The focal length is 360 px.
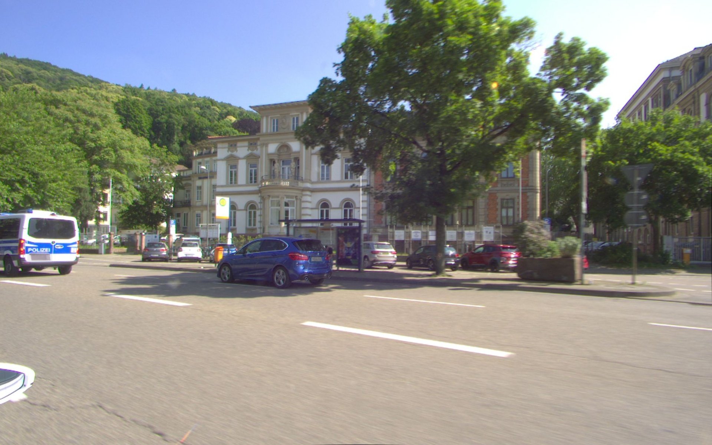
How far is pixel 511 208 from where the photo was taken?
31.5 meters

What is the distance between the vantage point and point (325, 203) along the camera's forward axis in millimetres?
40681

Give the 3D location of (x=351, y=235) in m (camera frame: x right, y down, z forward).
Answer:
(-0.23, 0.27, 17.22)

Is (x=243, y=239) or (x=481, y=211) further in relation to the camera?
(x=243, y=239)

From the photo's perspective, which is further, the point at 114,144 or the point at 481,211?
the point at 114,144

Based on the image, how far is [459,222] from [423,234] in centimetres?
372

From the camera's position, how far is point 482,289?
11377 millimetres

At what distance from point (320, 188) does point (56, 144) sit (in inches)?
1088

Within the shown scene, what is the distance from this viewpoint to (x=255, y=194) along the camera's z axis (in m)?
38.7

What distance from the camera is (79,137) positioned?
45.5 meters

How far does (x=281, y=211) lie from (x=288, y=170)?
5065 mm

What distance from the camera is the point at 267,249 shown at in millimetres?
11678

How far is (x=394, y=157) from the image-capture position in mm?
16306

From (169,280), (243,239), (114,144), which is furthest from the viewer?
(114,144)

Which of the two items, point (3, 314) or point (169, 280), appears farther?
point (169, 280)

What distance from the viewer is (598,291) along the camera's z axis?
32.1ft

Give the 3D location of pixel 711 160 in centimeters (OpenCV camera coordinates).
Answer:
(2214, -414, 2269)

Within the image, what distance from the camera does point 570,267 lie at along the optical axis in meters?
11.5

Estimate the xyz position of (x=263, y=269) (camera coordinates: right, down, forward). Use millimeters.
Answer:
(-2929, 1196, 11419)

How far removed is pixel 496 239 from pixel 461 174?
56.2 feet

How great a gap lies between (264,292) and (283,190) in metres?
25.7

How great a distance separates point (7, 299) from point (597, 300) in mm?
13961

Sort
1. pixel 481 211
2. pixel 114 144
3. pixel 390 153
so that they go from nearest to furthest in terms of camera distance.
pixel 390 153 → pixel 481 211 → pixel 114 144
